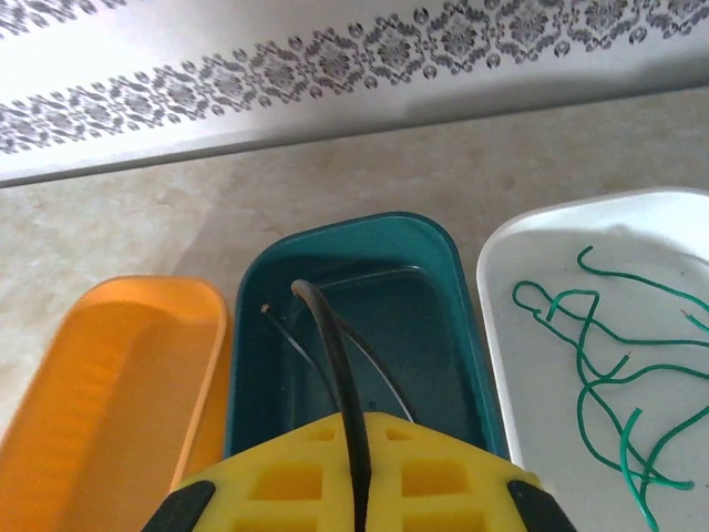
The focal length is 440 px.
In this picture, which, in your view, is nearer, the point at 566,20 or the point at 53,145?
the point at 566,20

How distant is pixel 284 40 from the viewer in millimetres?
410

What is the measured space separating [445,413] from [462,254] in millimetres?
132

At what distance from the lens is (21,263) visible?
526 millimetres

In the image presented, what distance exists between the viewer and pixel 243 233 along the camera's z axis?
1.464ft

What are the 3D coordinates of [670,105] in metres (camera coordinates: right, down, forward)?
(0.277, -0.144, 0.377)

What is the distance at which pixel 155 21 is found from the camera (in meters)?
0.406

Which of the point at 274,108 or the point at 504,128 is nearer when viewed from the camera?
the point at 504,128

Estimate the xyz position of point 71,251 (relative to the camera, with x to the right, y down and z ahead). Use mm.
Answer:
(-335, -23, 511)

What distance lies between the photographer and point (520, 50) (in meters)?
0.394

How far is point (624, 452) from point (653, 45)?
1.132 feet

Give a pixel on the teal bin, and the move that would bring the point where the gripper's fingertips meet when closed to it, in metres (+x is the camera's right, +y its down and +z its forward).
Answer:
(443, 288), offset (0.068, -0.021, 0.242)

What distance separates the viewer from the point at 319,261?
355 millimetres

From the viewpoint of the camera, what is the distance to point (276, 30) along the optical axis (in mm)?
402

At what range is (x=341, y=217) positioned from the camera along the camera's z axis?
1.375 ft

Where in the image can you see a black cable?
(332, 344)

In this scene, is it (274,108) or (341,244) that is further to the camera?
(274,108)

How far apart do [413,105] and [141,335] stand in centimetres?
35.6

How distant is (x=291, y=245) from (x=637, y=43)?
0.348 metres
